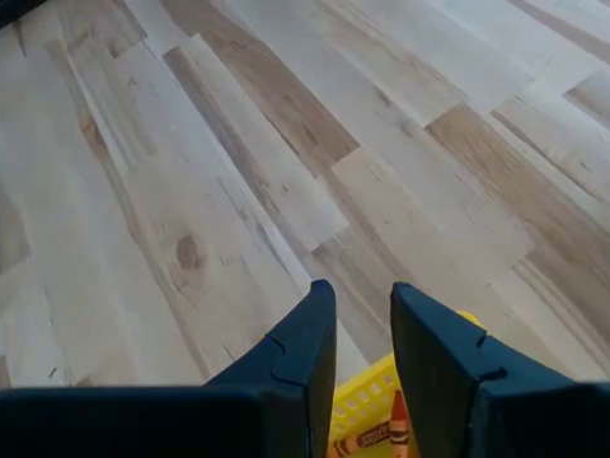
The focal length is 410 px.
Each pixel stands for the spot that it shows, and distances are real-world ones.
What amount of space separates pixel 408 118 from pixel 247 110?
14.0cm

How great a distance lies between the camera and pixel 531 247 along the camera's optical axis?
24.7 cm

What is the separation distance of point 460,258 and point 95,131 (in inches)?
13.71

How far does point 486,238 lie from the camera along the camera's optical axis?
0.844 ft

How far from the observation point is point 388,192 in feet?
0.951

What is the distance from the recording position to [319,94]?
1.136ft

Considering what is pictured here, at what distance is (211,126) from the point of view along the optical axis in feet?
1.194

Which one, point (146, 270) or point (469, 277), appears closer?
point (469, 277)

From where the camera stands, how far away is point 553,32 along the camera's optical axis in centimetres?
31.0

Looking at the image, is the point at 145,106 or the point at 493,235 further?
the point at 145,106

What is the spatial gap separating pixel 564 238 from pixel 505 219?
3.6 cm

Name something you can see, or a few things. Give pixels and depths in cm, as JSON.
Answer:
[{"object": "orange crayon", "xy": [397, 419], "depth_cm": 20.8}]

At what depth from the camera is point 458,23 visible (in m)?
0.340

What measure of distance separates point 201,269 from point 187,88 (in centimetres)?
18.7

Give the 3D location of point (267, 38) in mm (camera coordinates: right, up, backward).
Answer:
(-35, 181, -394)

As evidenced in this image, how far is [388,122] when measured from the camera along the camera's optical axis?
0.316 m

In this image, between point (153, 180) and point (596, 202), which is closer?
point (596, 202)

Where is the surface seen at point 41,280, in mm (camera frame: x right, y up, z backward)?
(-211, -41, -341)
